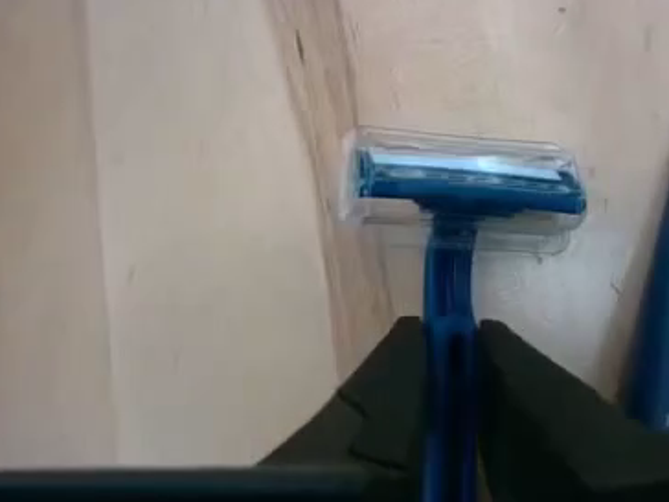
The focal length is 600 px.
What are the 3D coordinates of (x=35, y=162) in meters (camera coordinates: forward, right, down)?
(0.127, -0.060, -0.018)

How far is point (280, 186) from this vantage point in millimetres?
118

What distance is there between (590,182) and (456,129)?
2.8 centimetres

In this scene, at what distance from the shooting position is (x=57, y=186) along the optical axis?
4.94 inches

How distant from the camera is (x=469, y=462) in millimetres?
97

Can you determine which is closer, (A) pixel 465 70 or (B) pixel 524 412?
(B) pixel 524 412

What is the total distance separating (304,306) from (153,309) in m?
0.030

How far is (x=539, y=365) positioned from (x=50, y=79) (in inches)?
4.40

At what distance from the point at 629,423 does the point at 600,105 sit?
0.224ft

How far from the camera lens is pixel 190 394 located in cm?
11.6

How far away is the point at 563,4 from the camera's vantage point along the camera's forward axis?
11.4 cm

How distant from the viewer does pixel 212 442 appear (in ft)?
0.376

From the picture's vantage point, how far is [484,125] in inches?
4.47

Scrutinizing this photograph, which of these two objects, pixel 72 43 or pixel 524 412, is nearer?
pixel 524 412

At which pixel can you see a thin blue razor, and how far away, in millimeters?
[436, 298], 103 millimeters

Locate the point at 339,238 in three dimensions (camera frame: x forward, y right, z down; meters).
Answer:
(0.115, 0.001, -0.003)

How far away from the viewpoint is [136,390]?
0.387ft

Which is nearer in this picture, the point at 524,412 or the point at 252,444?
the point at 524,412
